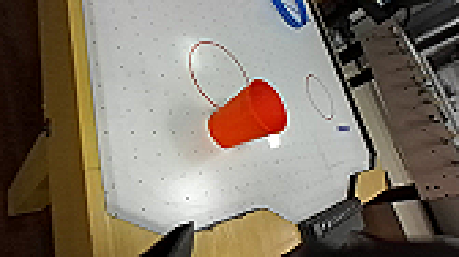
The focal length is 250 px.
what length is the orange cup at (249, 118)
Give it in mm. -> 100
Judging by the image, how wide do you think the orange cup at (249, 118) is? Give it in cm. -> 5.5
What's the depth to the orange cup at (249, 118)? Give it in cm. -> 27.9
